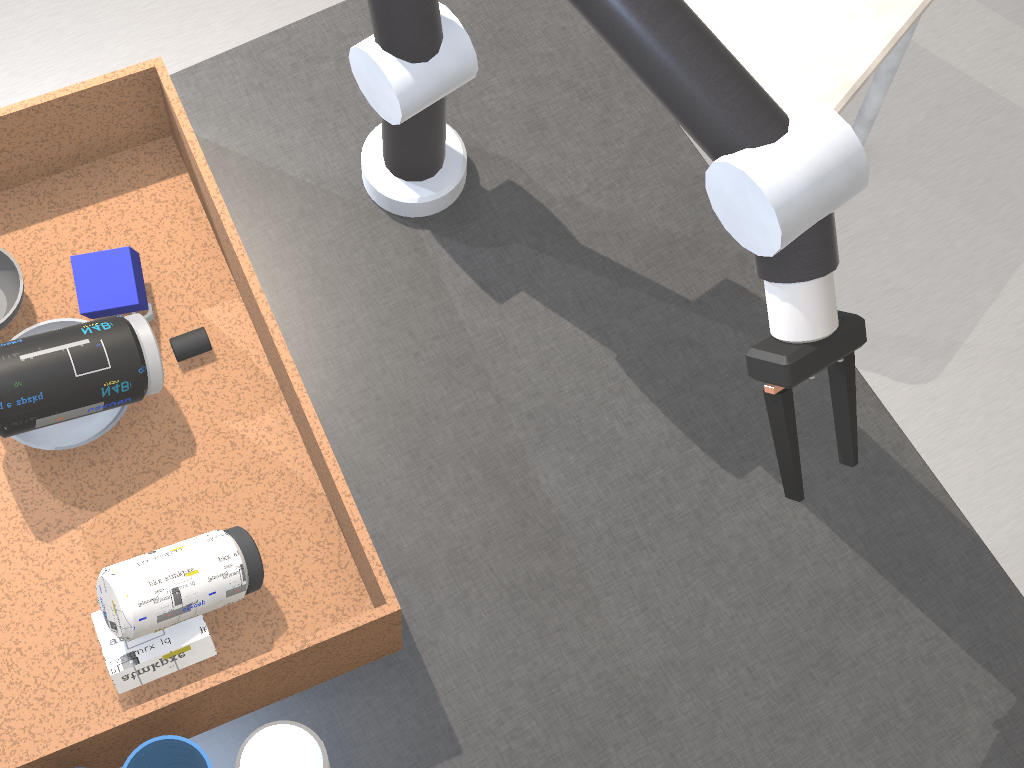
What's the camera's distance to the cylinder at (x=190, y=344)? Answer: 5.1 feet
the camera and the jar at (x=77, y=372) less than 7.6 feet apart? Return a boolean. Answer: True
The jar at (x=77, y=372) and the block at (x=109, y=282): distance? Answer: 0.4 feet
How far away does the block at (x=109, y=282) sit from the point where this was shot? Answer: 5.0 feet
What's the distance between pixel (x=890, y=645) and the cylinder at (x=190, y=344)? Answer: 2.3 feet
